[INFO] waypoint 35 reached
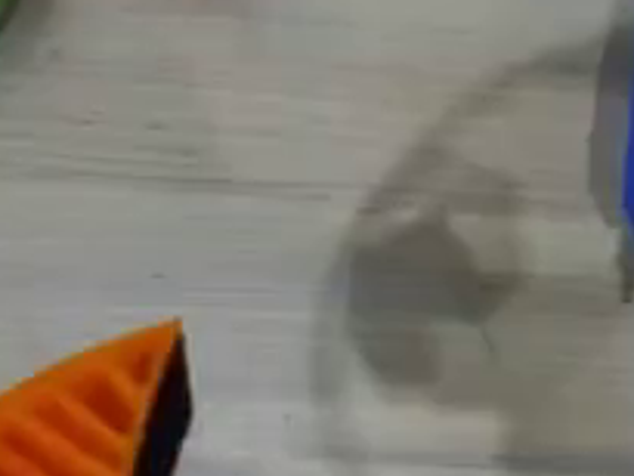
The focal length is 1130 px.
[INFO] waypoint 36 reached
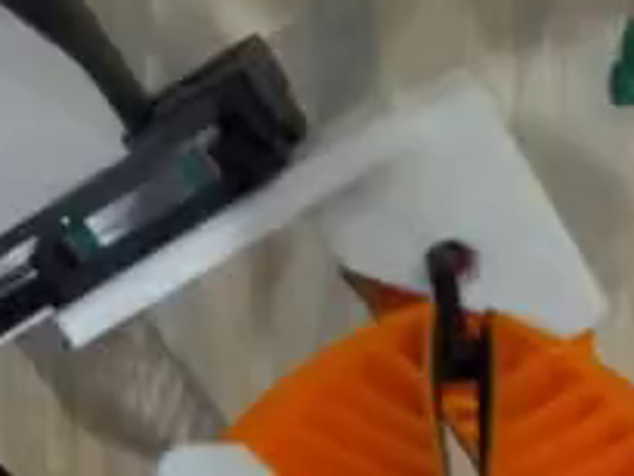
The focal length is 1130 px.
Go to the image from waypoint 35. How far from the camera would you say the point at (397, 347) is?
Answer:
approximately 388 mm
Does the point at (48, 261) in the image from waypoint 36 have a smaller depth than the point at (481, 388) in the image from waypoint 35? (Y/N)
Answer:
Y
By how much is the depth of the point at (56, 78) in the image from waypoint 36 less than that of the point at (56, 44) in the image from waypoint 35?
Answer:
217 mm
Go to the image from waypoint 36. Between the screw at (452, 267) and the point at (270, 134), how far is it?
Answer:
approximately 42 mm
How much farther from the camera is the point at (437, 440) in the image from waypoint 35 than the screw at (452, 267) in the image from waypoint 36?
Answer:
179 mm
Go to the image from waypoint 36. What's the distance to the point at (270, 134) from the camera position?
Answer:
approximately 199 mm
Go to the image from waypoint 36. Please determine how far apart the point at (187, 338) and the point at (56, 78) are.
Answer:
approximately 238 mm
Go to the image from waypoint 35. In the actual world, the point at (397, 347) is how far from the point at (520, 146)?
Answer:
approximately 81 mm
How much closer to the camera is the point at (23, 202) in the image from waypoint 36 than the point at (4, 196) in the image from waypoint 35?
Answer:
217 mm
